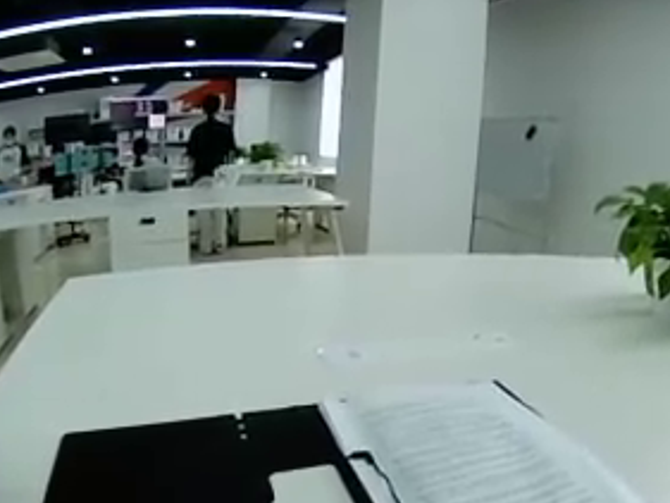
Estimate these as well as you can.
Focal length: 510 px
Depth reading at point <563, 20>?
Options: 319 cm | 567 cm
319 cm
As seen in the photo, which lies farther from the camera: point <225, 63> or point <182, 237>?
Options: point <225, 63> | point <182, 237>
point <225, 63>
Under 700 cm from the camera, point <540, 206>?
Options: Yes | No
Yes
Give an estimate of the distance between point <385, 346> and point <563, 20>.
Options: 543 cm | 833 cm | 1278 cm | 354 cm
354 cm
